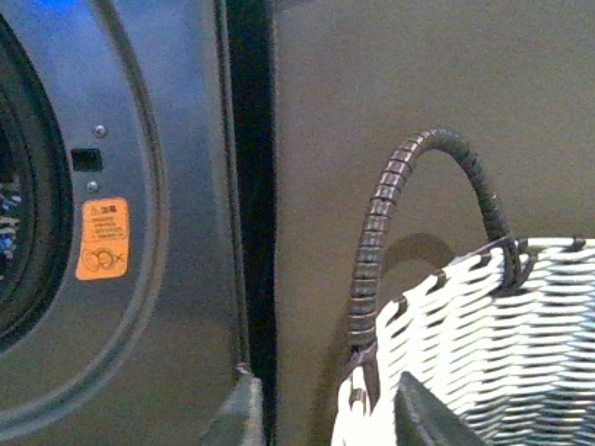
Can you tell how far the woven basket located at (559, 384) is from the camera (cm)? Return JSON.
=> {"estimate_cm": 38.3}
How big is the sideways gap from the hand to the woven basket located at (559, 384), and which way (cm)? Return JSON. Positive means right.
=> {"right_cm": 18.6}
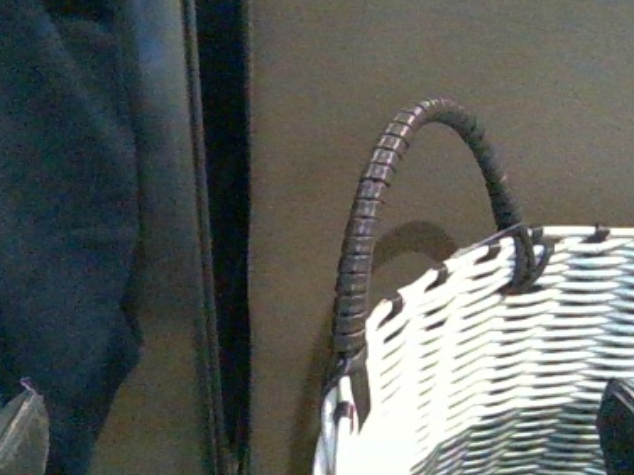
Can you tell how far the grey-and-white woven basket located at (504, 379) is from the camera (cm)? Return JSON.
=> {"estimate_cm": 36.5}
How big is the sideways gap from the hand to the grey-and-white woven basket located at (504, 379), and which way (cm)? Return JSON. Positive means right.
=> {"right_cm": 13.0}
